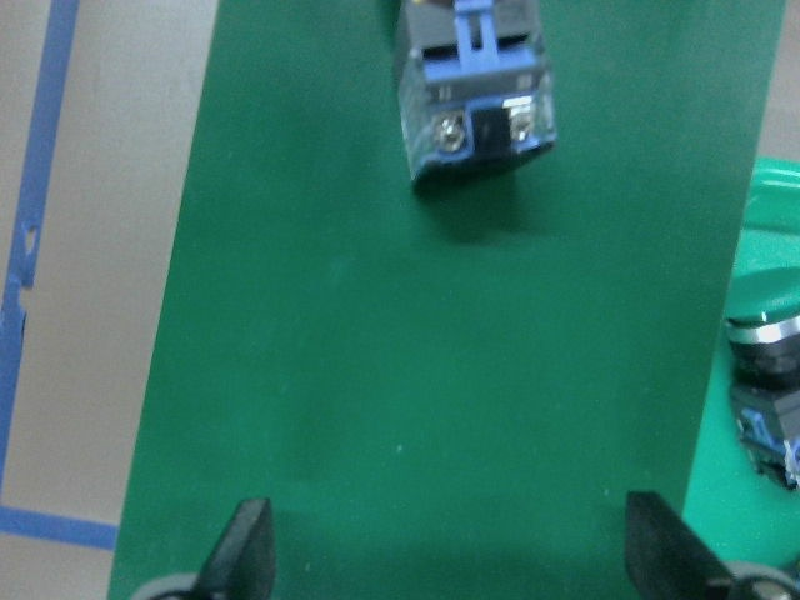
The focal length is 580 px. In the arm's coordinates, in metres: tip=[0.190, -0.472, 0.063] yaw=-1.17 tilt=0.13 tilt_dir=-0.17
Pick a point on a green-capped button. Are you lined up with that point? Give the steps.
Green-capped button: at (765, 296)
Going straight down, the gripper lands at: (445, 509)
Gap right in the picture ≈ 0.139 m
Gap up in the picture ≈ 0.055 m
Picture right, in the arm's axes = (cos(yaw), sin(yaw)) = (cos(-1.17), sin(-1.17)) = (0.390, -0.921)
Picture up, in the arm's axes = (-sin(yaw), cos(yaw)) = (0.921, 0.390)
Move = gap right × picture right + gap up × picture up = 0.139 × (0.390, -0.921) + 0.055 × (0.921, 0.390) = (0.105, -0.107) m
New position = tip + move = (0.190, -0.472) + (0.105, -0.107) = (0.295, -0.579) m
Length of the move = √(0.105² + (-0.107)²) = 0.150 m
Lined up (within 0.02 m)? 0.150 ≥ 0.02, so no
